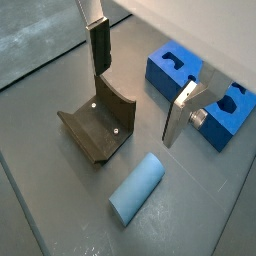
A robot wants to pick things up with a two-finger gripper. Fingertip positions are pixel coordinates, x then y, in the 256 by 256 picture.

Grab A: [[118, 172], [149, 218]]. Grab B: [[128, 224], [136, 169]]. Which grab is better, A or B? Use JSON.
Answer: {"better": "A", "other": "too_narrow"}

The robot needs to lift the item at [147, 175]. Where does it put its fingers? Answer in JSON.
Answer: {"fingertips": [[125, 172], [150, 206]]}

